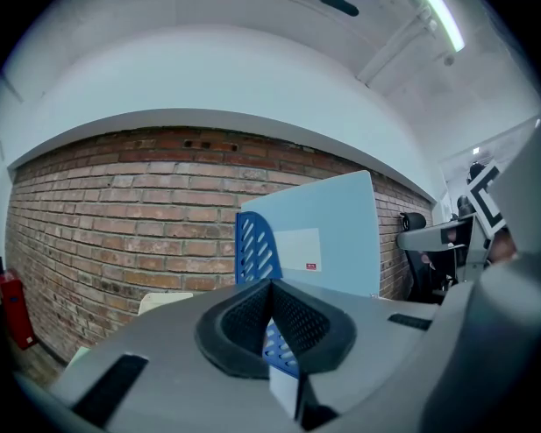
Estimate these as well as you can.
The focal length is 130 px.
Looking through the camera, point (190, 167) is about 442 mm away.
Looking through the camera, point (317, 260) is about 159 mm away.
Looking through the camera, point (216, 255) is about 423 mm away.
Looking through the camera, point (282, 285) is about 97 mm away.
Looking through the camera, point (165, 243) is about 376 mm away.
